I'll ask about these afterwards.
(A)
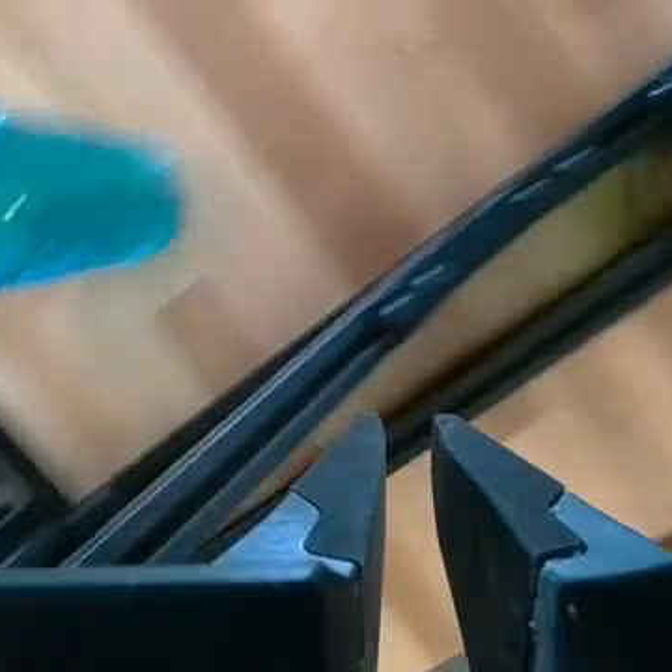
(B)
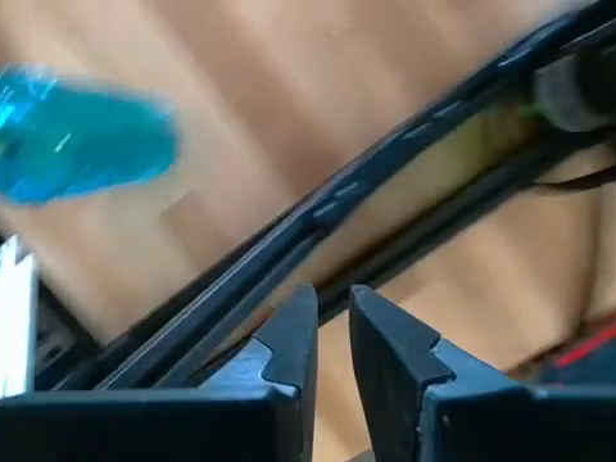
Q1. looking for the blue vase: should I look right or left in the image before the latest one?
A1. left

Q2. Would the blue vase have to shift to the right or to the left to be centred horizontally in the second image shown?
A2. right

